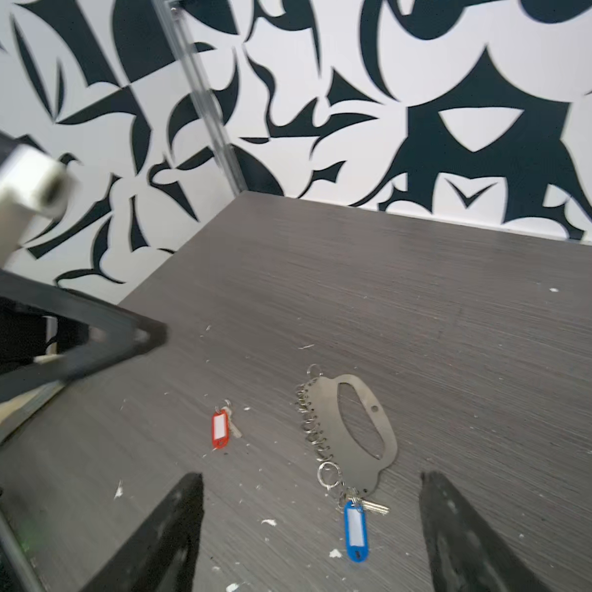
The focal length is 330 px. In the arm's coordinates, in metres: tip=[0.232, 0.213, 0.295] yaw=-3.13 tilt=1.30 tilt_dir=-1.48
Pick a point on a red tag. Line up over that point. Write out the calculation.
Red tag: at (219, 420)
Where the gripper would land: below the picture
Gap right in the picture ≈ -0.205 m
Gap up in the picture ≈ 0.191 m
Picture right, in the arm's axes = (cos(yaw), sin(yaw)) = (cos(-3.13), sin(-3.13)) = (-1.000, -0.012)
Picture up, in the arm's axes = (-sin(yaw), cos(yaw)) = (0.012, -1.000)
Move = gap right × picture right + gap up × picture up = -0.205 × (-1.000, -0.012) + 0.191 × (0.012, -1.000) = (0.207, -0.189) m
Goal = tip + move = (0.232, 0.213) + (0.207, -0.189) = (0.439, 0.024) m
Distance to move = √(0.207² + (-0.189)²) = 0.280 m
Lined up to begin with (within 0.02 m)? 0.280 ≥ 0.02, so no
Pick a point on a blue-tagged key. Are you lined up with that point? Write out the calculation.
Blue-tagged key: at (357, 539)
Where the gripper would land: below the picture
Gap right in the picture ≈ -0.031 m
Gap up in the picture ≈ 0.052 m
Picture right, in the arm's axes = (cos(yaw), sin(yaw)) = (cos(-3.13), sin(-3.13)) = (-1.000, -0.012)
Picture up, in the arm's axes = (-sin(yaw), cos(yaw)) = (0.012, -1.000)
Move = gap right × picture right + gap up × picture up = -0.031 × (-1.000, -0.012) + 0.052 × (0.012, -1.000) = (0.032, -0.052) m
Goal = tip + move = (0.232, 0.213) + (0.032, -0.052) = (0.264, 0.161) m
Distance to move = √(0.032² + (-0.052)²) = 0.061 m
Lined up (within 0.02 m)? 0.061 ≥ 0.02, so no
